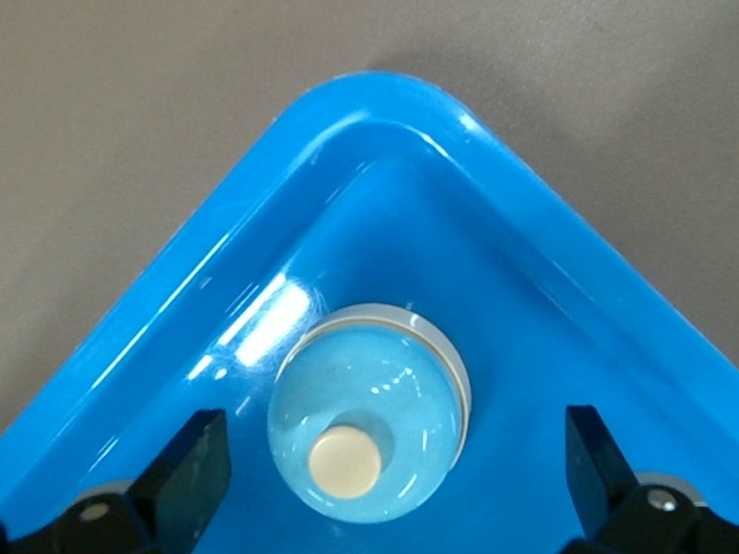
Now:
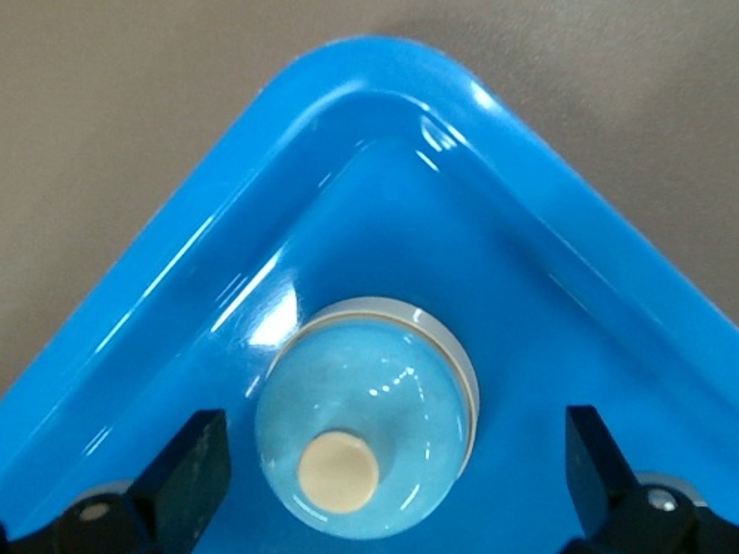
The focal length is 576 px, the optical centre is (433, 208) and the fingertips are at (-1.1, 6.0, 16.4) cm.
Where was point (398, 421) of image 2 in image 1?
[398, 417]
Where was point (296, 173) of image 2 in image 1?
[305, 192]
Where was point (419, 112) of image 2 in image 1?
[418, 139]
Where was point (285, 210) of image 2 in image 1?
[295, 225]
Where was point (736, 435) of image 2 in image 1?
[707, 431]
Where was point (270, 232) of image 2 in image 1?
[281, 245]
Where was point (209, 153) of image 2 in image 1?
[228, 176]
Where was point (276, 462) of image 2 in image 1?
[288, 454]
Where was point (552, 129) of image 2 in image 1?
[538, 152]
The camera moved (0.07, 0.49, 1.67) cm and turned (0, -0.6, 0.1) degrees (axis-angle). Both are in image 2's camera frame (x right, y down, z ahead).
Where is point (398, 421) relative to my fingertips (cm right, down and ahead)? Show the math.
Same point in image 1: (398, 417)
Lens distortion: small
Without the rotation = (398, 417) rotated by (0, 0.6, -0.1) degrees = (404, 417)
Shift in x = 404 - 398 = 6 px, too small to triangulate
Depth: about 14.4 cm
Right of the camera = (x - centre x) * depth / focal length = (398 - 433) * 14.4 / 576 = -0.9 cm
Down from the camera = (y - centre y) * depth / focal length = (421 - 208) * 14.4 / 576 = 5.3 cm
From the fingertips = (right, down, depth) - fingertips = (-0.9, 5.3, 14.4) - (-1.1, 6.0, 16.4) = (0.2, -0.7, -2.0) cm
Would closing now pinch that exact spot? yes
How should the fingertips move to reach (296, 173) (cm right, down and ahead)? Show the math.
Same point in image 1: (305, 192)
Lens distortion: small
Without the rotation = (305, 192) rotated by (0, 0.6, -0.1) degrees = (311, 192)
Shift in y = 192 - 173 = 19 px
Pixels from centre = 192 - 208 = -16 px
Depth = (focal length * move down - pixels from centre * move ahead) / shift = (576 * 0.49 - (-16) * 1.67) / 19 = (282.24 - (-26.72)) / 19 = 308.96 / 19 = 16.3 cm
Right of the camera = (x - centre x) * depth / focal length = (296 - 433) * 16.3 / 576 = -3.9 cm
Down from the camera = (y - centre y) * depth / focal length = (173 - 208) * 16.3 / 576 = -1.0 cm
From the fingertips = (right, down, depth) - fingertips = (-3.9, -1.0, 16.3) - (-1.1, 6.0, 16.4) = (-2.8, -7.0, -0.1) cm
Would closing now pinch that exact spot? no
